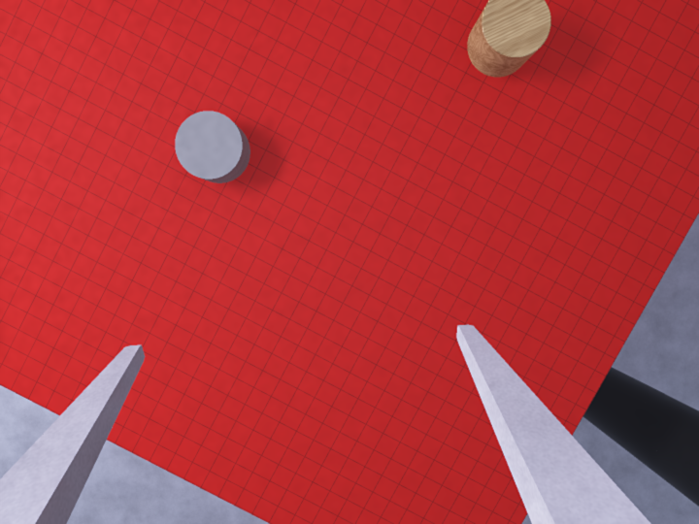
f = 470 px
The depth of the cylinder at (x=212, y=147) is 37 cm.
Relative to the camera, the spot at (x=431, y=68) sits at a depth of 40 cm.
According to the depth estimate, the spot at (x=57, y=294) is 41 cm from the camera.
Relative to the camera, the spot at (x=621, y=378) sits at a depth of 66 cm.
